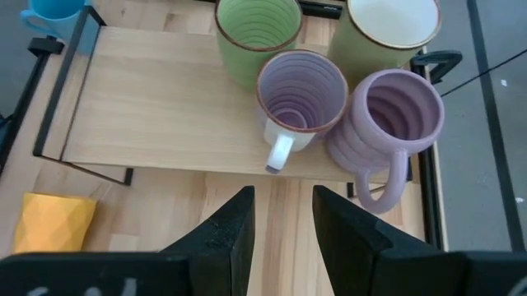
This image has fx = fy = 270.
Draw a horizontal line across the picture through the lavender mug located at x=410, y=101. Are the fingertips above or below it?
Below
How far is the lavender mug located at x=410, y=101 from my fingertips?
22.3 cm
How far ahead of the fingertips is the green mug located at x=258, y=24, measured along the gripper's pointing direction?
22.4 cm
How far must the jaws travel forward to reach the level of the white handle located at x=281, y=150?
13.3 cm
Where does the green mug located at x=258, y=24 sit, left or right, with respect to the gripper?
Left
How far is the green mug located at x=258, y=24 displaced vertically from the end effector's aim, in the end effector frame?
Up by 8.1 cm
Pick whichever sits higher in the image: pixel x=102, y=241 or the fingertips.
The fingertips
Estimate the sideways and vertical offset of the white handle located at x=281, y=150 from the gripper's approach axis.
Right by 0.7 cm, down by 3.2 cm
